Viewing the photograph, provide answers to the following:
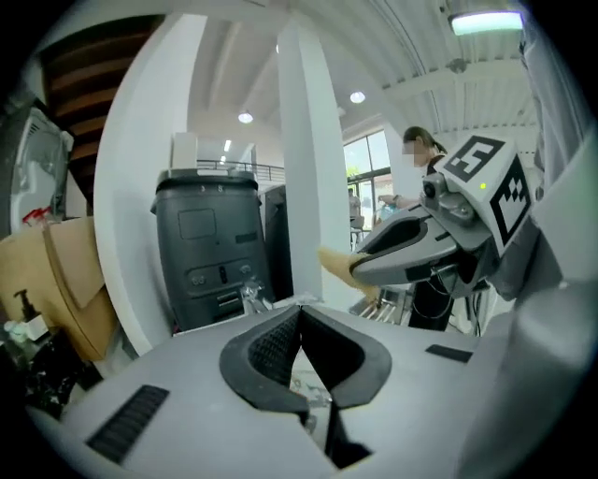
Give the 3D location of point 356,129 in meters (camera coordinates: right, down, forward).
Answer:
(2.461, -4.544, 4.802)

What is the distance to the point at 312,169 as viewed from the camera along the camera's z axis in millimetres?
558

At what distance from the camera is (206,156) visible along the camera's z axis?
4459 mm

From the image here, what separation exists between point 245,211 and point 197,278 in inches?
16.33

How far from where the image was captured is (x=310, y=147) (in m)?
0.547

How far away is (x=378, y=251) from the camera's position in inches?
6.35

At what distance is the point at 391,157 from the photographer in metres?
4.249

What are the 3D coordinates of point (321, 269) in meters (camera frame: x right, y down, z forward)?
(0.107, 0.142, 0.610)

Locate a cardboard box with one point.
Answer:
[59, 271]

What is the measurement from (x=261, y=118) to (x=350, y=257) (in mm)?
5921

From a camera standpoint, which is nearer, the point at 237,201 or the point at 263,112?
the point at 237,201

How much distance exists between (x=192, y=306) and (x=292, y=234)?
63.7 centimetres

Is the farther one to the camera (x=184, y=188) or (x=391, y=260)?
(x=184, y=188)

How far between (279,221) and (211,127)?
16.516ft

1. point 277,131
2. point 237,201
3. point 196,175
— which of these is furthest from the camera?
point 277,131

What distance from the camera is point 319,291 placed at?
2.061ft

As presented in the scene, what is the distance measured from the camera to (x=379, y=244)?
0.159 metres

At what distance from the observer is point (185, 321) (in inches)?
21.67
